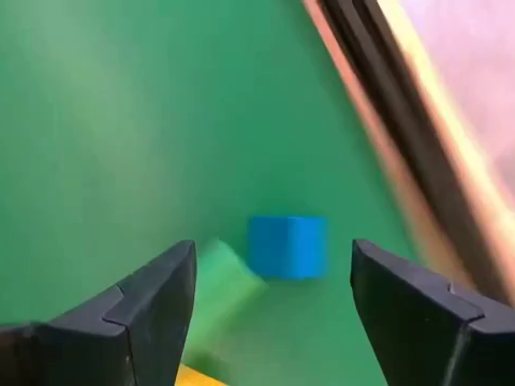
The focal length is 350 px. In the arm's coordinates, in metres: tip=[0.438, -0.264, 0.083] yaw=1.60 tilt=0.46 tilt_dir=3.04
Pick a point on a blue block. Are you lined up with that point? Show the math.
Blue block: at (287, 239)
Going straight down, the gripper lands at: (253, 243)
Gap right in the image: about 0.015 m
Gap up in the image: about 0.003 m
Image right, in the arm's axes = (cos(yaw), sin(yaw)) = (cos(1.60), sin(1.60)) = (-0.029, 1.000)
Image up, in the arm's axes = (-sin(yaw), cos(yaw)) = (-1.000, -0.029)
Move = gap right * image right + gap up * image up = 0.015 * (-0.029, 1.000) + 0.003 * (-1.000, -0.029) = (-0.003, 0.015) m
New position = tip + move = (0.438, -0.264) + (-0.003, 0.015) = (0.435, -0.249) m
Distance to move = sqrt((-0.003)^2 + 0.015^2) = 0.015 m
Lined up (within 0.02 m)? 0.015 < 0.02, so yes
